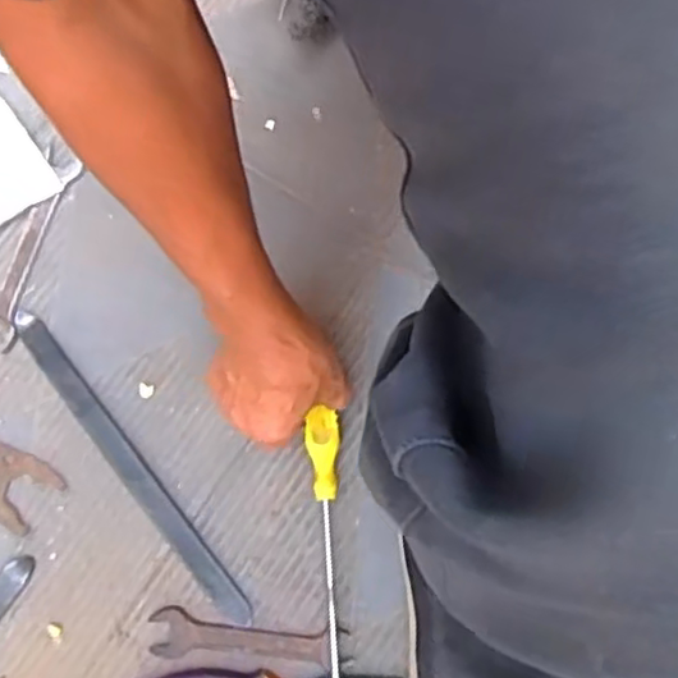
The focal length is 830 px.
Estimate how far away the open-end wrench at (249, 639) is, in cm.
58.1
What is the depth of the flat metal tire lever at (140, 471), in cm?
62.7
